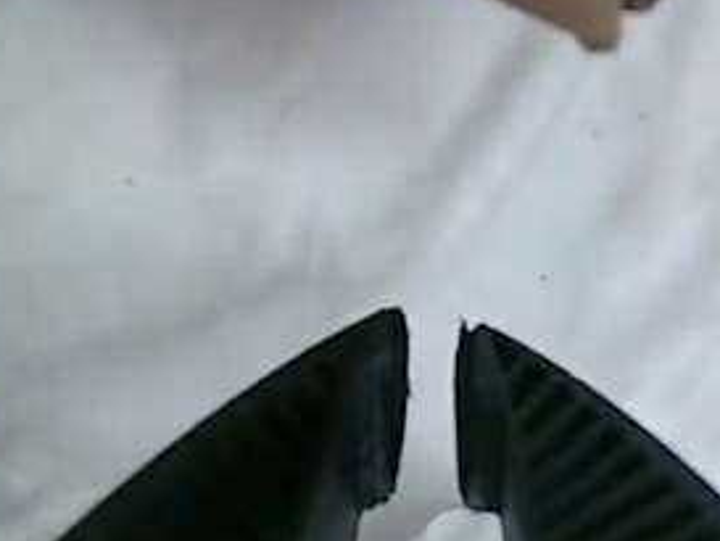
Question: distance from camera to the surface at <710, 204>?
Answer: 14.3 centimetres

Question: distance from camera to the surface at <499, 133>?
Answer: 14.3 centimetres

Question: distance from camera to the surface at <220, 423>?
Answer: 11.9 centimetres

Question: distance from camera to the surface at <584, 325>?
Answer: 15.3 centimetres

Question: distance from camera to the surface at <35, 109>?
Answer: 15.0 centimetres

Question: distance from camera to the surface at <259, 191>?
Answer: 15.1 centimetres

Question: Estimate how far from the lens the surface at <204, 217> is.
Answer: 15.4 centimetres

